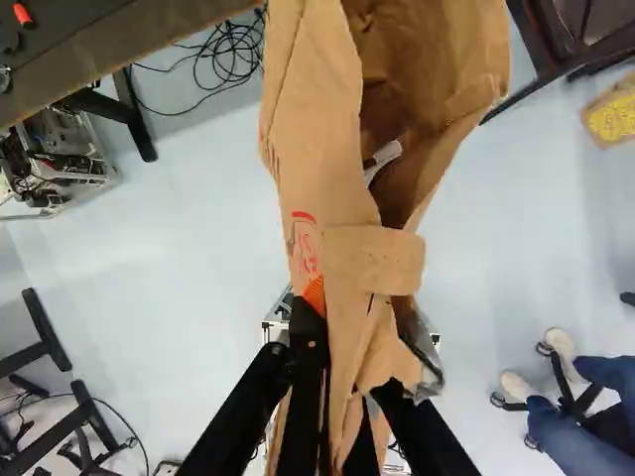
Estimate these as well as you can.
What depth would a depth sensor at the camera report for the spot at pixel <564, 368>?
1.23 metres
distance camera the spot at pixel <170, 260>
1.35 metres
Let me know how far beyond the spot at pixel <253, 440> the spot at pixel <192, 257> sits along the viewing direction.
1.24 metres
Let me know the depth of the spot at pixel <510, 358>.
1.32 metres
Can you tell how far the spot at pixel <575, 163> is from the camera?
1.10 metres
Checking: how far is the spot at pixel <510, 358> from the spot at pixel <517, 154>?
1.10 metres
